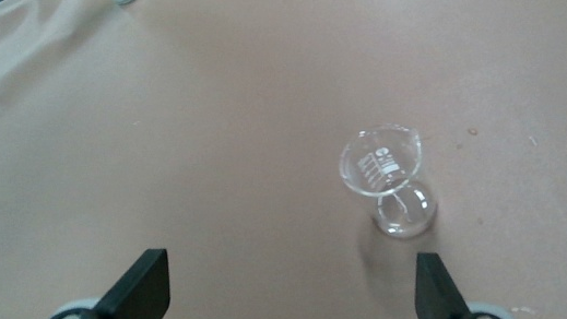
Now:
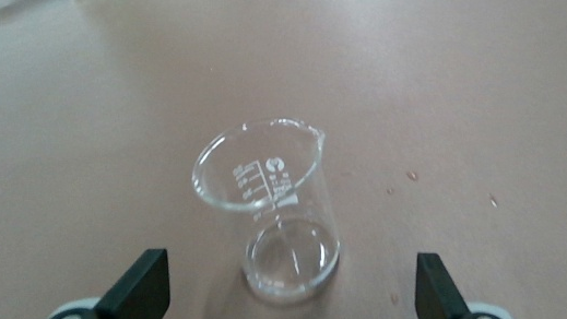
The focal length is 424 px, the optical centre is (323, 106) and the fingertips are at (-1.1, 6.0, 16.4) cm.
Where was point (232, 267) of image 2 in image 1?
[367, 219]
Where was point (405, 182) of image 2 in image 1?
[468, 138]
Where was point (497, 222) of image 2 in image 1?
[540, 157]
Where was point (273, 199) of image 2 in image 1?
[382, 171]
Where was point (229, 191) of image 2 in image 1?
[358, 176]
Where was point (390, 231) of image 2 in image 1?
[466, 175]
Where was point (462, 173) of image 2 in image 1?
[508, 122]
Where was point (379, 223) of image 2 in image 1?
[457, 171]
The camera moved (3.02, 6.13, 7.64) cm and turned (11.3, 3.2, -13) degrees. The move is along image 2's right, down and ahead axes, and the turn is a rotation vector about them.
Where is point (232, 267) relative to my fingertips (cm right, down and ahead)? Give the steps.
In image 1: (367, 219)
Lens distortion: small
Without the rotation = (367, 219) rotated by (-11.3, -3.2, 13) degrees = (307, 319)
Shift in x = 307 - 232 = 75 px
Pixels from centre = 307 - 323 = -16 px
Depth = (focal length · move right - pixels from centre · move ahead) / shift = (424 · 3.02 - (-16) · 7.64) / 75 = (1280.48 - (-122.24)) / 75 = 1402.72 / 75 = 18.7 cm
Right of the camera = (x - centre x) · depth / focal length = (232 - 323) · 18.7 / 424 = -4.0 cm
Down from the camera = (y - centre y) · depth / focal length = (267 - 106) · 18.7 / 424 = 7.1 cm
Offset = (right, down, depth) - fingertips = (-4.0, 7.1, 18.7) - (-1.1, 6.0, 16.4) = (-2.9, 1.1, 2.3) cm
Would closing now pinch that exact spot? no
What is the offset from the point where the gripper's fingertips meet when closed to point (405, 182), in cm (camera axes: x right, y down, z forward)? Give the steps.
In image 1: (468, 138)
Lens distortion: small
Without the rotation = (468, 138) rotated by (-11.3, -3.2, 13) degrees = (427, 253)
Shift in y = 253 - 182 = 71 px
Pixels from centre = 253 - 106 = 147 px
Depth = (focal length · move down - pixels from centre · move ahead) / shift = (424 · 6.13 - 147 · 7.64) / 71 = (2599.12 - 1123.08) / 71 = 1476.04 / 71 = 20.8 cm
Right of the camera = (x - centre x) · depth / focal length = (405 - 323) · 20.8 / 424 = 4.0 cm
Down from the camera = (y - centre y) · depth / focal length = (182 - 106) · 20.8 / 424 = 3.7 cm
Offset = (right, down, depth) - fingertips = (4.0, 3.7, 20.8) - (-1.1, 6.0, 16.4) = (5.1, -2.3, 4.4) cm
Would closing now pinch that exact spot? no
